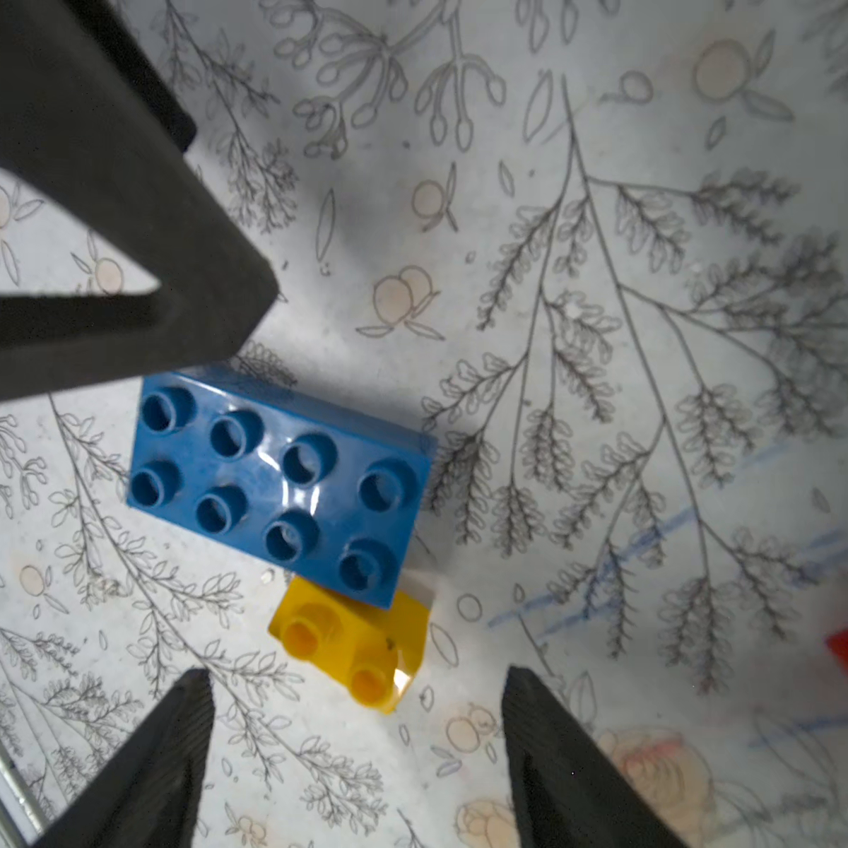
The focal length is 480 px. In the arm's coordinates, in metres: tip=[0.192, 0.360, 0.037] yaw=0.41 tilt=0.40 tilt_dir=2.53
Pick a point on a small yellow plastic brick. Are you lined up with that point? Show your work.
Small yellow plastic brick: pixel (330, 624)
Where the gripper would land: (361, 687)
Gap right in the picture ~ -0.008 m
Gap up in the picture ~ 0.010 m
Picture right, in the arm's axes = (cos(yaw), sin(yaw)) = (cos(0.41), sin(0.41)) = (0.917, 0.399)
Picture up, in the arm's axes = (-sin(yaw), cos(yaw)) = (-0.399, 0.917)
Move = gap right * picture right + gap up * picture up = -0.008 * (0.917, 0.399) + 0.010 * (-0.399, 0.917) = (-0.011, 0.006) m
Target = tip + move = (0.192, 0.360) + (-0.011, 0.006) = (0.181, 0.366) m
Distance to move = sqrt((-0.011)**2 + 0.006**2) = 0.013 m
Lined up (within 0.02 m)? 0.013 < 0.02, so yes
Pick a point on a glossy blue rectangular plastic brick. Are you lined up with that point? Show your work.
Glossy blue rectangular plastic brick: pixel (280, 485)
Where the gripper would land: (361, 687)
Gap right in the picture ~ -0.018 m
Gap up in the picture ~ 0.038 m
Picture right, in the arm's axes = (cos(yaw), sin(yaw)) = (cos(0.41), sin(0.41)) = (0.917, 0.399)
Picture up, in the arm's axes = (-sin(yaw), cos(yaw)) = (-0.399, 0.917)
Move = gap right * picture right + gap up * picture up = -0.018 * (0.917, 0.399) + 0.038 * (-0.399, 0.917) = (-0.032, 0.028) m
Target = tip + move = (0.192, 0.360) + (-0.032, 0.028) = (0.160, 0.388) m
Distance to move = sqrt((-0.032)**2 + 0.028**2) = 0.043 m
Lined up (within 0.02 m)? 0.043 >= 0.02, so no
